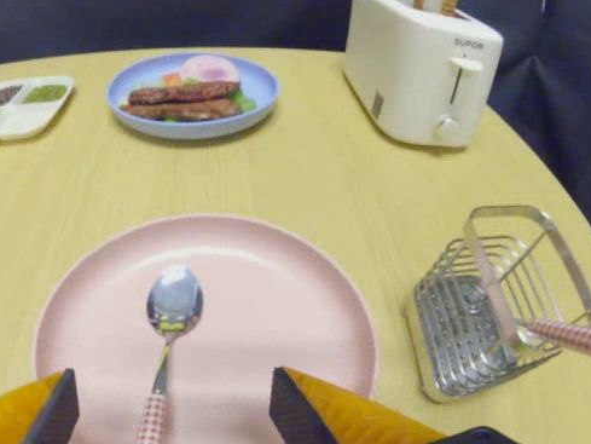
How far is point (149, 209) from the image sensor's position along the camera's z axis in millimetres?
298

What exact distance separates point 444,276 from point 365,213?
0.395 feet

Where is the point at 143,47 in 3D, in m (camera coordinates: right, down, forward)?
(-0.264, -0.377, 0.619)

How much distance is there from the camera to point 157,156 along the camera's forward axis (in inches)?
13.89

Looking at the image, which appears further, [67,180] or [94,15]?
[94,15]

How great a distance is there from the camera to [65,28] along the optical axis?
0.54m

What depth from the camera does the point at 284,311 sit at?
0.796 feet

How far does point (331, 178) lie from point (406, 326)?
174 millimetres

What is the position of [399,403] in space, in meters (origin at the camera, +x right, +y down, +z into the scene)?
(0.074, 0.127, 0.214)

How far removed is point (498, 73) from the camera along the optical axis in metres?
0.82

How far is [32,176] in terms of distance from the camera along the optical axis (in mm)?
302

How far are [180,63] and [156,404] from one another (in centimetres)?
47.0

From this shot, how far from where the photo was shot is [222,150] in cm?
37.4

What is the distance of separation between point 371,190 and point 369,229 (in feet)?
0.19

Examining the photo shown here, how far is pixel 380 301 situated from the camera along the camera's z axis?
26.9 cm

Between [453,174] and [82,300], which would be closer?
[82,300]

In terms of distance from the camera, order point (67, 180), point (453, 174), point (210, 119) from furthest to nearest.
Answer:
1. point (453, 174)
2. point (210, 119)
3. point (67, 180)

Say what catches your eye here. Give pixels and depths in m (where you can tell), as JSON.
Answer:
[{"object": "wire cutlery holder", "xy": [492, 298]}, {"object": "checked handle", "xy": [590, 340]}, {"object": "pink plate", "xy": [291, 310], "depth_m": 0.244}]
